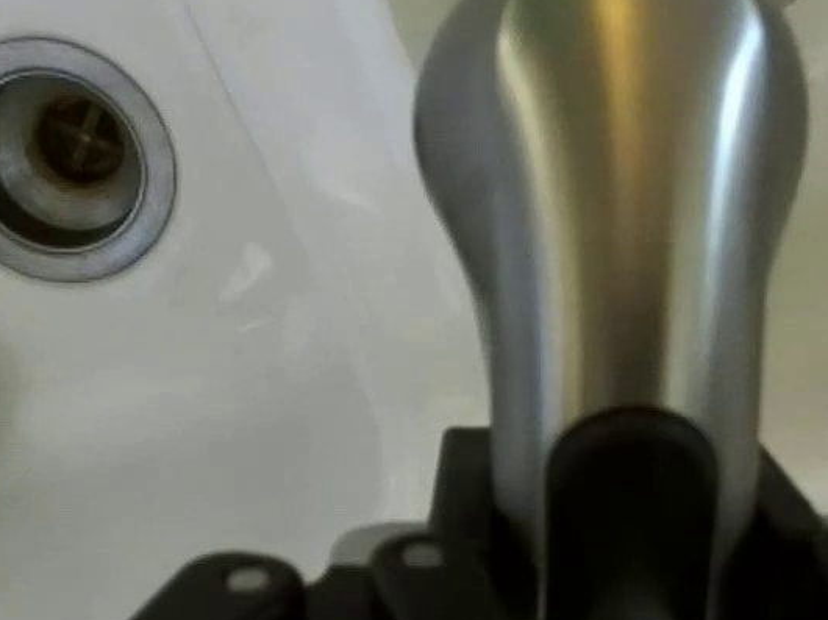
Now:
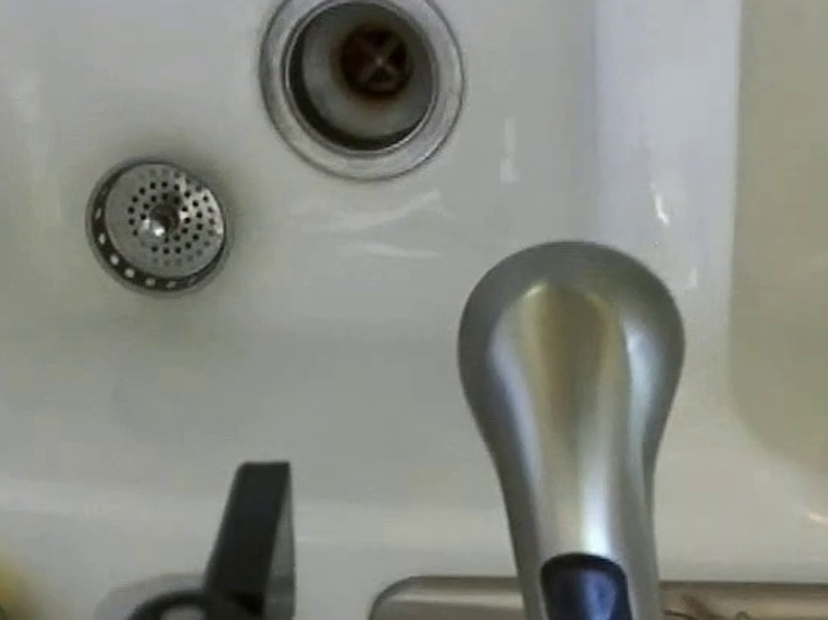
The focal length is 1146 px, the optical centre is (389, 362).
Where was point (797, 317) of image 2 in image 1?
hidden
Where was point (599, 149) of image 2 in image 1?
[267, 150]
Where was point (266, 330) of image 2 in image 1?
[57, 482]
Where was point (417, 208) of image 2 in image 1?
[175, 288]
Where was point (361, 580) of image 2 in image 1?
out of view
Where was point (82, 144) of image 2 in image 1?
out of view
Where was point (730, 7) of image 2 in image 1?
out of view
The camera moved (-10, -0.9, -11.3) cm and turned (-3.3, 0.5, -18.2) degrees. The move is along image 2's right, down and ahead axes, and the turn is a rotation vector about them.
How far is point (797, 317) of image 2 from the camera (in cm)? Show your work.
Same point in image 1: hidden, so can't triangulate
Estimated depth ≈ 62.0 cm
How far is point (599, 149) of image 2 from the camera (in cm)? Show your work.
Same point in image 1: (267, 150)
Lens distortion: small
Without the rotation = (267, 150) rotated by (3.3, -0.5, 18.2) degrees = (339, 52)
Parallax in x = 339 - 599 = -260 px
Pixels from centre = 339 - 389 = -50 px
Depth = (focal length × move right - pixels from centre × move ahead) / parallax = (1146 × (-10) - (-50) × (-11.3)) / (-260) = (-11460 - 565) / (-260) = -12025 / (-260) = 46.2 cm
